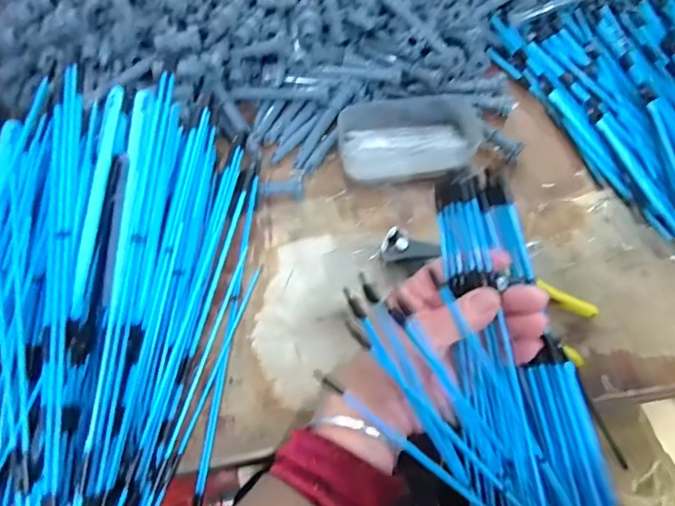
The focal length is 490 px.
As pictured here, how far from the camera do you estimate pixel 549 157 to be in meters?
0.448

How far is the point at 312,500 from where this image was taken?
270 millimetres

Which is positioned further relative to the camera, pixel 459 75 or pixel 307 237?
pixel 459 75

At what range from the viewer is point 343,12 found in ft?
1.519

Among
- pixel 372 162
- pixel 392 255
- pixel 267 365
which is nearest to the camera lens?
pixel 267 365

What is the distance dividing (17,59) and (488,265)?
17.63 inches

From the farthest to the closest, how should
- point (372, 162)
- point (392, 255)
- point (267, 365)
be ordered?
point (372, 162) > point (392, 255) > point (267, 365)

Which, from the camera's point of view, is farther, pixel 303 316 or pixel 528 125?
pixel 528 125

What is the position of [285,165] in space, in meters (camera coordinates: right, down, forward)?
(-0.047, -0.078, 0.439)

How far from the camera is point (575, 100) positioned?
45.4 centimetres

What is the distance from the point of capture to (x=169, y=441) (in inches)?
12.12

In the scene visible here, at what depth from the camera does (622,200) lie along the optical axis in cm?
42.6

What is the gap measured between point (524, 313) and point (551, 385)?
0.196 ft

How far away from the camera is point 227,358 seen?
348 mm

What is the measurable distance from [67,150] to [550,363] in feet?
1.170

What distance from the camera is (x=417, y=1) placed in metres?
0.458

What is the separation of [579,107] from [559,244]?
13.9 centimetres

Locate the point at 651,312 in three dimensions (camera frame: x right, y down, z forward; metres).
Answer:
(0.242, 0.046, 0.378)

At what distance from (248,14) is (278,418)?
1.153ft

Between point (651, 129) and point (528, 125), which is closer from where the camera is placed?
point (651, 129)

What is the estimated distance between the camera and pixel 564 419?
1.013 feet

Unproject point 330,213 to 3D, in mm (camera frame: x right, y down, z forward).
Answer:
(-6, -33, 412)

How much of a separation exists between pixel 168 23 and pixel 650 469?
0.733 metres
